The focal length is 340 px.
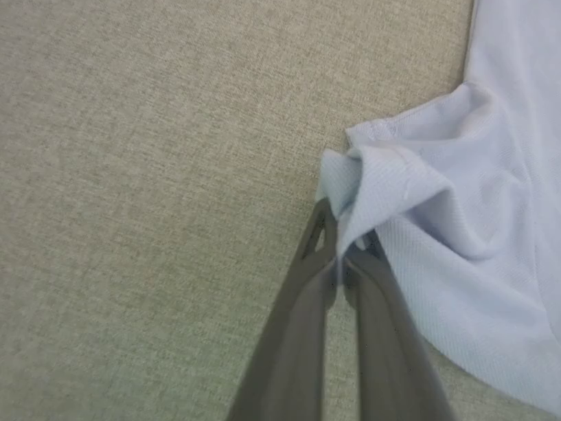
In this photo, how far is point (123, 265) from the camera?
12.9 cm

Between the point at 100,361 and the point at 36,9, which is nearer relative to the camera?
the point at 100,361

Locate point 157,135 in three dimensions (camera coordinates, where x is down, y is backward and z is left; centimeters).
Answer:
(-3.0, -13.6, 4.8)

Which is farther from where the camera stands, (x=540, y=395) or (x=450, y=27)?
(x=450, y=27)

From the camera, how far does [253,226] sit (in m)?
0.132

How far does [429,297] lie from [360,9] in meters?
0.138

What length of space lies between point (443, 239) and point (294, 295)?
0.078 meters

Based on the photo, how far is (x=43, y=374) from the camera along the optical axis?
0.124m

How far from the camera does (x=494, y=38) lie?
15.3cm

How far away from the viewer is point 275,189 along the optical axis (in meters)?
0.135

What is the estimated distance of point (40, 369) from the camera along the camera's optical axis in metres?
0.124

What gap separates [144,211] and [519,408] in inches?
6.68

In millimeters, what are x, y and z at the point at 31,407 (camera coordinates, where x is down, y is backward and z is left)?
(65, -123, 82)

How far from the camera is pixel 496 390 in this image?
0.426 feet

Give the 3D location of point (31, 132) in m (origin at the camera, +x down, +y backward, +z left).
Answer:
(-0.030, -0.135, 0.094)

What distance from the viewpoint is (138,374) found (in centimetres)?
12.5

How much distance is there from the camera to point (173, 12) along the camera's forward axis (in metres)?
0.148

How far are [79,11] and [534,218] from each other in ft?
0.722

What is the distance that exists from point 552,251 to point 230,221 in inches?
5.60

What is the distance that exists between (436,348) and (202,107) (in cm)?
13.5
